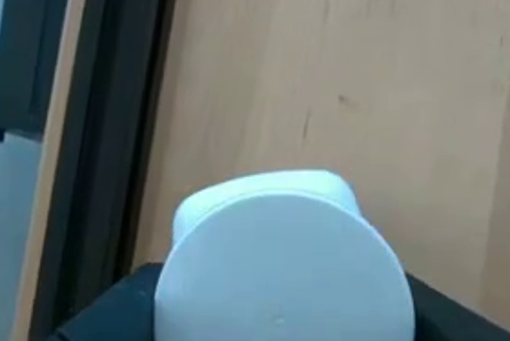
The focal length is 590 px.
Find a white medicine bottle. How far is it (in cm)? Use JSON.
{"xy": [281, 316], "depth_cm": 9.5}
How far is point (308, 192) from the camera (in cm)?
9.6
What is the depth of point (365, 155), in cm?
17.8
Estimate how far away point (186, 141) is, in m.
0.193
